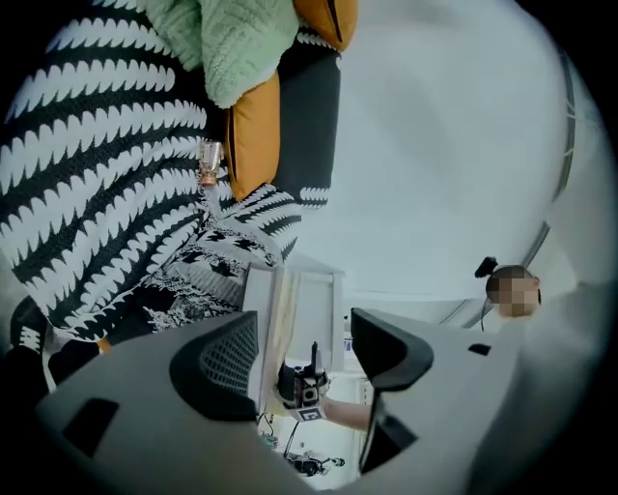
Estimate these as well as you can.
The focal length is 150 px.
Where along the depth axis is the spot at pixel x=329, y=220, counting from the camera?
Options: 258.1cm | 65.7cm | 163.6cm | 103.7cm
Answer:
65.7cm
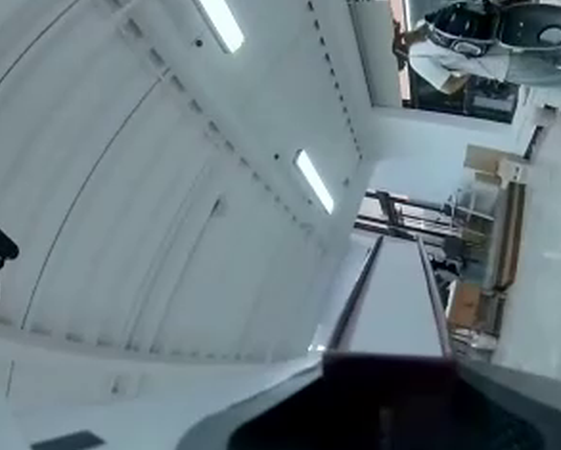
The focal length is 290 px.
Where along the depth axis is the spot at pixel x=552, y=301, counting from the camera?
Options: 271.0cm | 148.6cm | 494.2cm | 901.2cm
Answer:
148.6cm
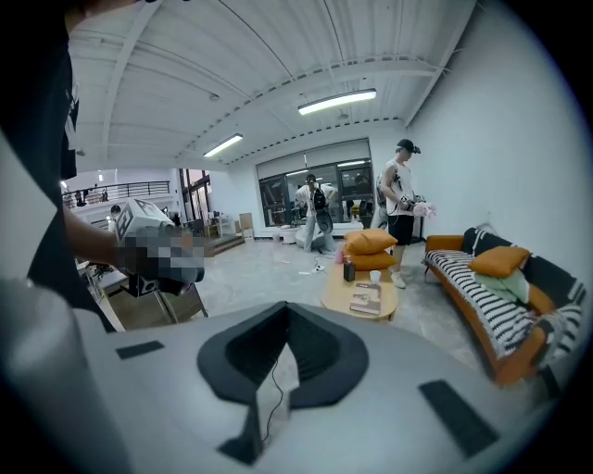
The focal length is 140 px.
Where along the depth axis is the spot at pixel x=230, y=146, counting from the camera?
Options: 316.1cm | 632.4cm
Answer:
316.1cm
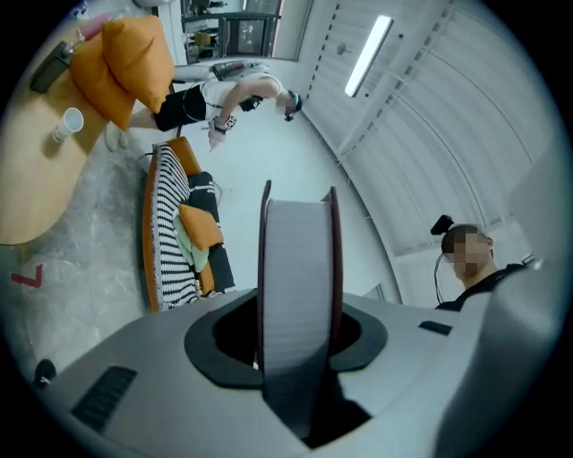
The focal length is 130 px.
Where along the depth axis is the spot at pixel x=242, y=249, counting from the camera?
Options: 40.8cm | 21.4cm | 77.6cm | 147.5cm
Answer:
147.5cm
